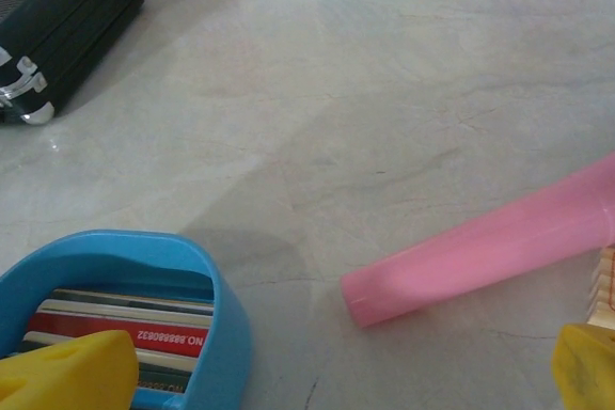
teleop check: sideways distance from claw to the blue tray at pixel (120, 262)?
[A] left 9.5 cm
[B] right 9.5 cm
A
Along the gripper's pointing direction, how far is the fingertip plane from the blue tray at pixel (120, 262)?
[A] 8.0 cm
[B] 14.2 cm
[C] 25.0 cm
A
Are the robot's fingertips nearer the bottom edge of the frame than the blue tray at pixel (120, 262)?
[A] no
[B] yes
B
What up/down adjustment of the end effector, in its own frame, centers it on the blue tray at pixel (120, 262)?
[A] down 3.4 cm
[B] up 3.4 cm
A
